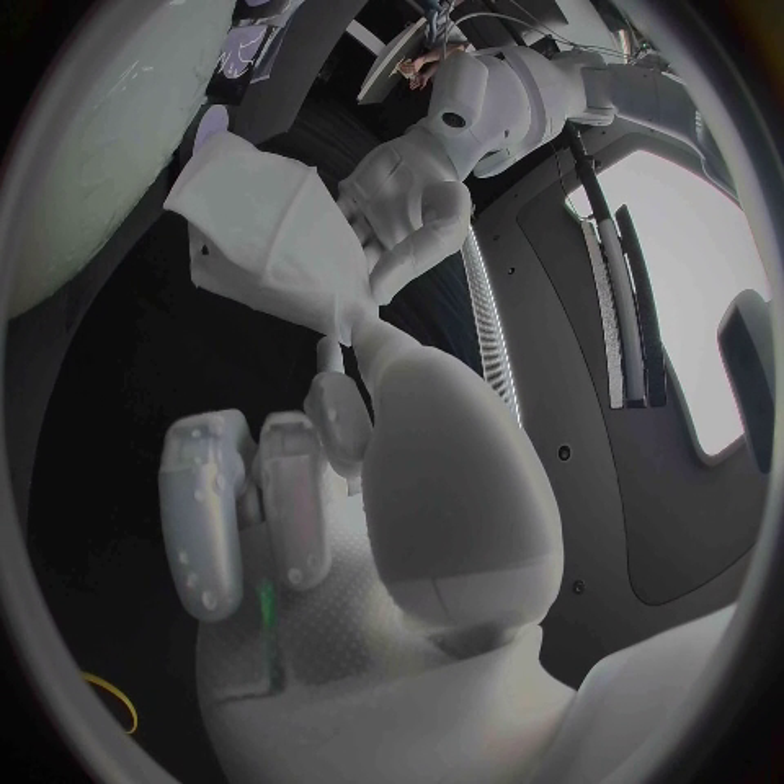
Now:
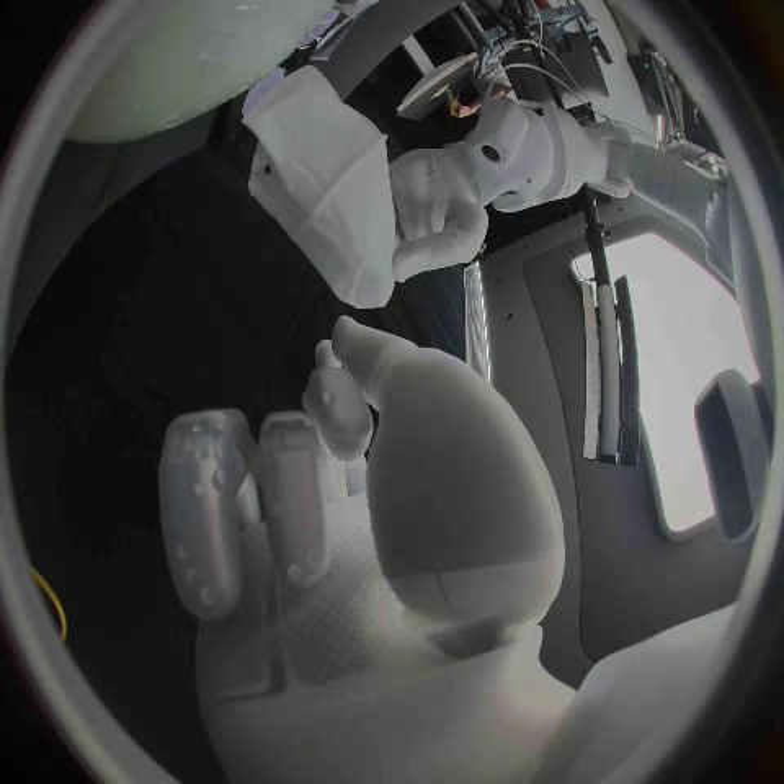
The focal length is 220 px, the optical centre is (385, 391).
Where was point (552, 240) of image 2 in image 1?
[543, 183]
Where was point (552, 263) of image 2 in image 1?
[546, 206]
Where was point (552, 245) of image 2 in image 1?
[544, 188]
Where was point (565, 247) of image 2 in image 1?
[556, 185]
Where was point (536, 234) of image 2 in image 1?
[525, 181]
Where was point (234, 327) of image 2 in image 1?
[237, 367]
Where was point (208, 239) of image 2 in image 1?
[194, 289]
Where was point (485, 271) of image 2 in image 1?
[480, 231]
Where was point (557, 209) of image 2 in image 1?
[543, 153]
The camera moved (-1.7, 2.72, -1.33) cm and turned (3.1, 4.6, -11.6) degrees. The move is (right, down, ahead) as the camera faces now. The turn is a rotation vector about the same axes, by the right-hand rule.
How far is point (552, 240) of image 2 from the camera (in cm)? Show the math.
Same point in image 1: (543, 183)
Lens distortion: too large to triangulate
Depth: about 184.6 cm
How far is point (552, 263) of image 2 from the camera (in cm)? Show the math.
Same point in image 1: (546, 206)
Lens distortion: too large to triangulate
Depth: about 175.5 cm
